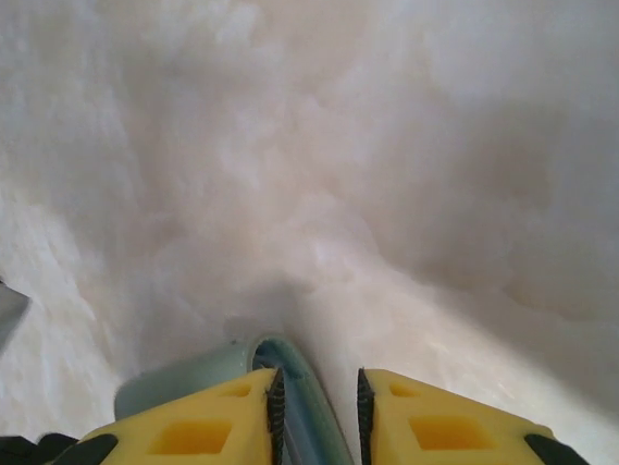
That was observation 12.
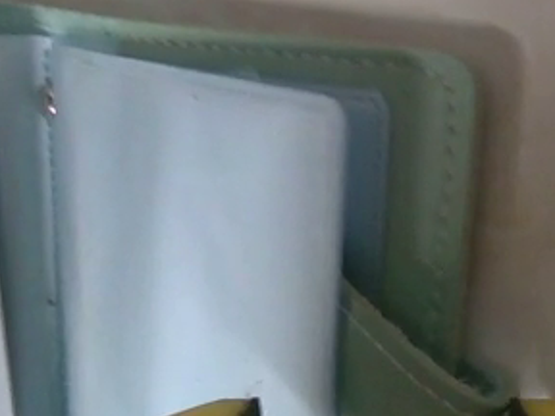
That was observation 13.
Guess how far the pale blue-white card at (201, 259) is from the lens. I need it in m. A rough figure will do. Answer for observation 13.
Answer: 0.12
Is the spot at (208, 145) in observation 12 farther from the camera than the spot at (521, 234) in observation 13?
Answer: Yes.
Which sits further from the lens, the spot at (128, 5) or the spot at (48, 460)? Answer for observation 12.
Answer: spot at (128, 5)
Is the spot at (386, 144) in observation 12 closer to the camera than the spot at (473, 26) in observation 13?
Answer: No.
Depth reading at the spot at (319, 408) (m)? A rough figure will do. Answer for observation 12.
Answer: 0.14
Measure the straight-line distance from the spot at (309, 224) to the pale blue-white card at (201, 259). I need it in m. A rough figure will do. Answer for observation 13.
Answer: 0.02
